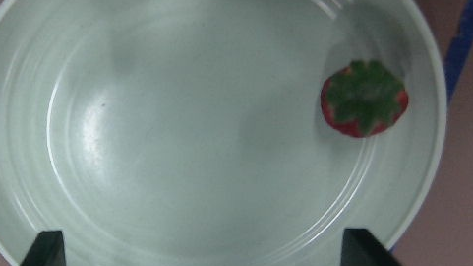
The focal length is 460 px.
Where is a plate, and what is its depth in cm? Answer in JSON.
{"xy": [140, 118], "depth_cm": 20.0}
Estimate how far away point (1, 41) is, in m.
0.169
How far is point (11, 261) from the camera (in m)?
0.206
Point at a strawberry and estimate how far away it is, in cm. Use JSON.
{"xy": [363, 97], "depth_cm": 17.9}
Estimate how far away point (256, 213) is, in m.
0.225
